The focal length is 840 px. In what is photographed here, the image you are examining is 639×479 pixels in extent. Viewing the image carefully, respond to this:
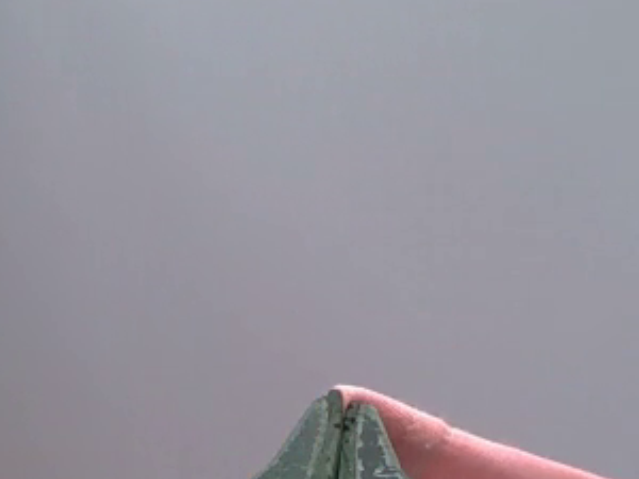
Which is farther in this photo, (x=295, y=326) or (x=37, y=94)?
(x=295, y=326)

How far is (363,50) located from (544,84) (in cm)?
16.9

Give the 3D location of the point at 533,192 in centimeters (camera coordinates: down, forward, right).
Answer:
(-4.3, 77.4, 20.0)

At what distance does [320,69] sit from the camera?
0.740 metres

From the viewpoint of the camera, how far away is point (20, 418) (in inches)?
29.32

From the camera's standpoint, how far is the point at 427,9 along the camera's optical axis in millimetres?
743

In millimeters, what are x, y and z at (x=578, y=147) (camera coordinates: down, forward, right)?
(-85, 774, 242)

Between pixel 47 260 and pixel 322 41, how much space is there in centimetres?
30.1

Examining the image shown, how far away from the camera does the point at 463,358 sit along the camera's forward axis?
78.8 centimetres

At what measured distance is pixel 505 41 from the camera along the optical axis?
0.753 m

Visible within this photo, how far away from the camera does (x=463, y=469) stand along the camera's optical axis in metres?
0.192

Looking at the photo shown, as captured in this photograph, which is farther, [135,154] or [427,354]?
[427,354]

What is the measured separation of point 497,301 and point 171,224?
309 millimetres

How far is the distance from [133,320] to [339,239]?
0.197 m

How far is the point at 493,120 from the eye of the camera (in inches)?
29.97

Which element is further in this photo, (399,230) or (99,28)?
(399,230)

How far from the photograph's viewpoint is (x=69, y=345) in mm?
743

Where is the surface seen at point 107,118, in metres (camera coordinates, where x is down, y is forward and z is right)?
(-0.100, 0.725, -0.176)

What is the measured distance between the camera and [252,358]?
0.764 m

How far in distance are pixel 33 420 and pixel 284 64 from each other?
1.256 ft

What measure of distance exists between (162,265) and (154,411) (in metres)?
0.135
